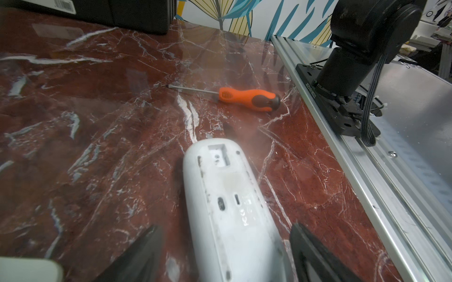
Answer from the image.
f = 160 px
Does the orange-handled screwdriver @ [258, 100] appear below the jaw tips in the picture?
no
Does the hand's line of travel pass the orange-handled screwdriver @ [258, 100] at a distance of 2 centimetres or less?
no
